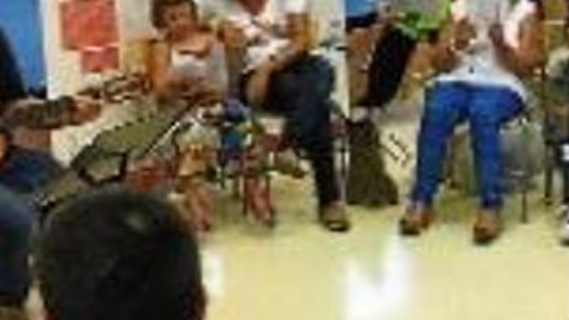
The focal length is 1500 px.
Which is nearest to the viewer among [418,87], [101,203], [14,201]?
[101,203]

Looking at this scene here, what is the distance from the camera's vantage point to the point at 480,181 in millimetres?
5731

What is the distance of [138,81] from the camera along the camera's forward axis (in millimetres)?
5645

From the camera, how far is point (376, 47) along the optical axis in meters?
6.61

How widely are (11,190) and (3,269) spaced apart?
24cm

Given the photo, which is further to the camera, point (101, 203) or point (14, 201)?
point (14, 201)

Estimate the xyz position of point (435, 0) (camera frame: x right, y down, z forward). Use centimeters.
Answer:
(63, -67, 629)

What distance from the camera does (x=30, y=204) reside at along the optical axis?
4664 mm

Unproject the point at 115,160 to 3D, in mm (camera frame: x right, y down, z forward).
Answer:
(-552, 0, 4965)

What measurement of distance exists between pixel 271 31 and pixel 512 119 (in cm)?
100

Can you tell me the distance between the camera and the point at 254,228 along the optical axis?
5.85 m

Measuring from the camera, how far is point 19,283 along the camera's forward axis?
15.5 feet

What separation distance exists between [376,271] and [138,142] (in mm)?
954

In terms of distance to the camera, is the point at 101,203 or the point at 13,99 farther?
the point at 13,99

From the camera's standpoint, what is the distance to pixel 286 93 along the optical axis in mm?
5821

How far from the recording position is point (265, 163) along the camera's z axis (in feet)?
19.4

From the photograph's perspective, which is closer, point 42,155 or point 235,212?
point 42,155

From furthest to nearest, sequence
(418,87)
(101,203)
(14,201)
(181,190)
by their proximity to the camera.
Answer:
(418,87)
(181,190)
(14,201)
(101,203)

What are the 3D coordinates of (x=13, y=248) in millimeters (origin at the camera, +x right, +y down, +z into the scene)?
(-818, 266, 4608)

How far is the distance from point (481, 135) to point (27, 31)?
192 centimetres

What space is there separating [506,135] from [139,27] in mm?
1518

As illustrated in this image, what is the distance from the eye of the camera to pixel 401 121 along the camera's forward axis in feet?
23.9

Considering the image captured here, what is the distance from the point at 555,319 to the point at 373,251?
3.12 feet
